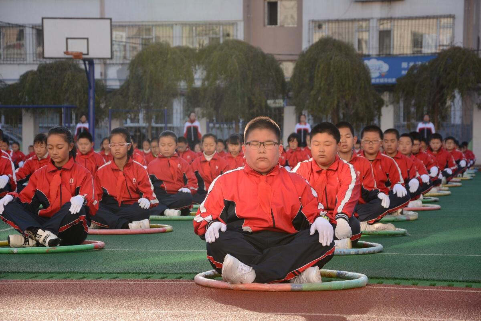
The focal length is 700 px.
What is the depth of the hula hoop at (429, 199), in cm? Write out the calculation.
Edges: (420, 197), (438, 200)
Actual span ≈ 36.2 cm
Span in pixels = √((438 - 420)² + (200 - 197)²) = 18 px
Distance = focal length · actual span / span in pixels = 700 · 36.2 / 18 = 1407.8 cm
